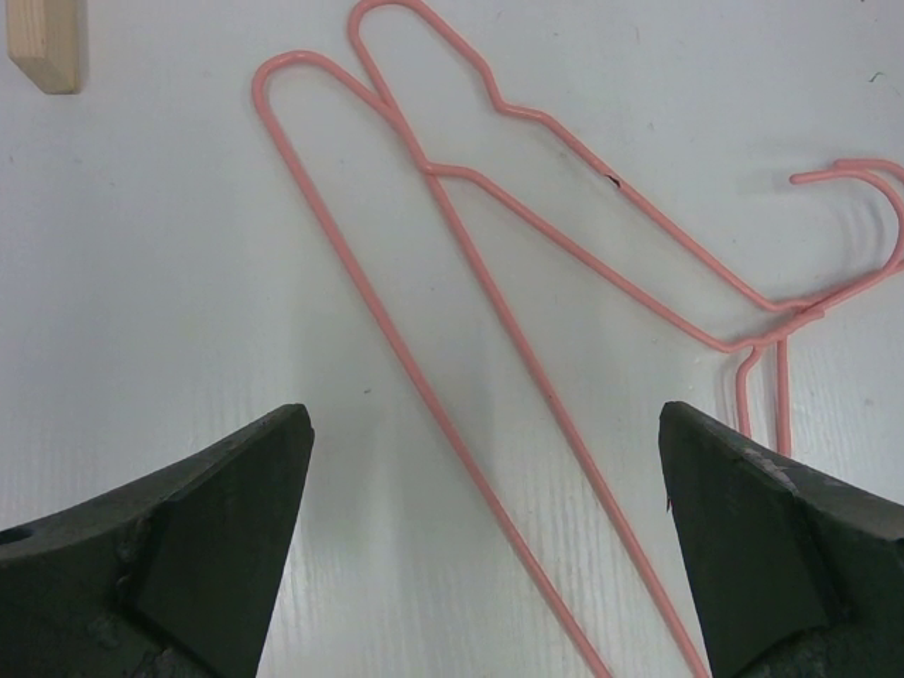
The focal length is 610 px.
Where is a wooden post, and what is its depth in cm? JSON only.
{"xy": [47, 43], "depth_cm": 21.4}
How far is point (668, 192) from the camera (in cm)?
26.6
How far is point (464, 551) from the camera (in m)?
0.23
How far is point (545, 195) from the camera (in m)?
0.26
